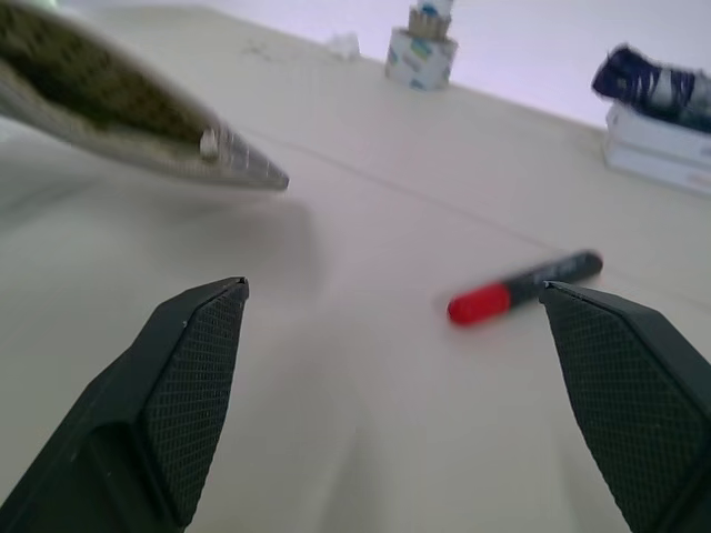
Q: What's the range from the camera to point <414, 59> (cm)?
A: 55.0 cm
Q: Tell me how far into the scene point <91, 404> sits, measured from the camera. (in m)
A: 0.058 m
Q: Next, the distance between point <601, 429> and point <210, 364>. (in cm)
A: 7.1 cm
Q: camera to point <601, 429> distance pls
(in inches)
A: 3.1 in
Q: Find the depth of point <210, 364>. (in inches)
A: 3.1 in
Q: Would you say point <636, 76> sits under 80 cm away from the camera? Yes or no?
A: Yes
